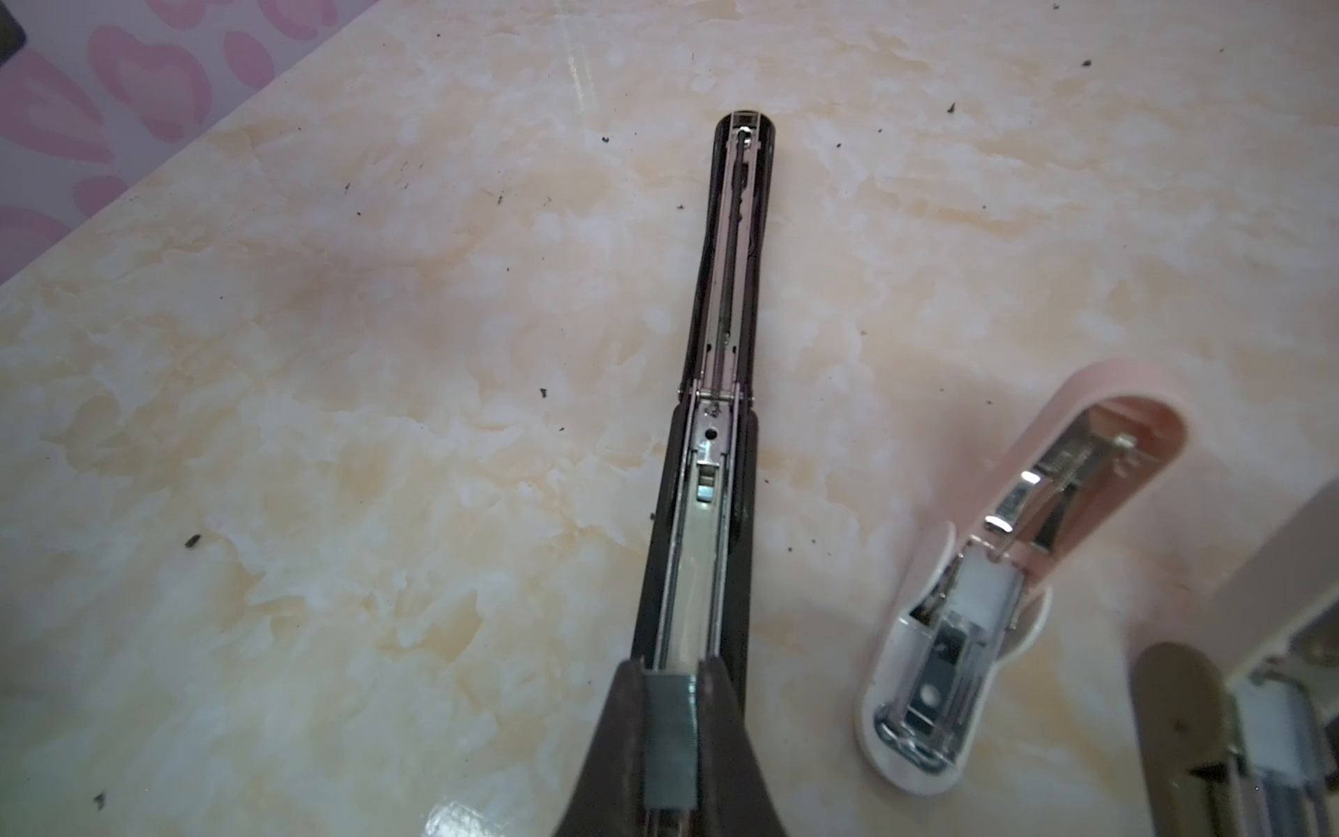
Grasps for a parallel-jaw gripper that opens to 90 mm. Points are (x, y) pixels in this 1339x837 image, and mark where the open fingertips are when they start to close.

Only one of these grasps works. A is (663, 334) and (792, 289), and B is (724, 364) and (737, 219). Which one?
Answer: A

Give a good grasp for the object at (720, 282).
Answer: [[665, 342], [782, 351]]

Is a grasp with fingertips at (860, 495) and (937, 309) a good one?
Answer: No

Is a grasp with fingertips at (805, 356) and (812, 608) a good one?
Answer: No

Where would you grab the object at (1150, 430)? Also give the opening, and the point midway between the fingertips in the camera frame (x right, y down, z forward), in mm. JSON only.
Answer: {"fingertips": [[939, 414], [1206, 541]], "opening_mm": 61, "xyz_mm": [99, 12, 117]}

